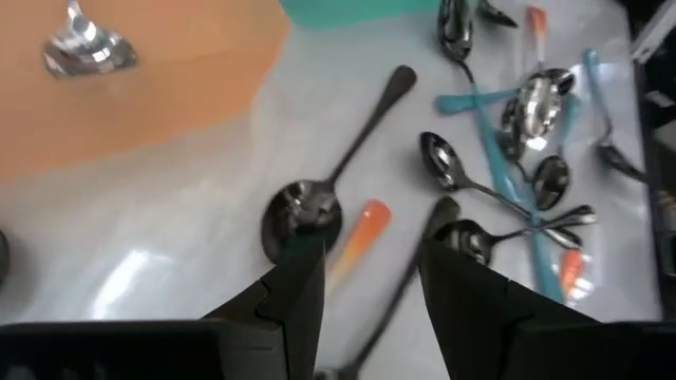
Relative to where the hand is now, is the black spoon left or right?
Answer: Left.
Is the black spoon beyond where the jaws end up after a 300mm advance along their pointing direction? (Y/N)
Answer: N.
What is the current distance between the fingertips and the orange handle? Roughly is fine.
Answer: 99mm.
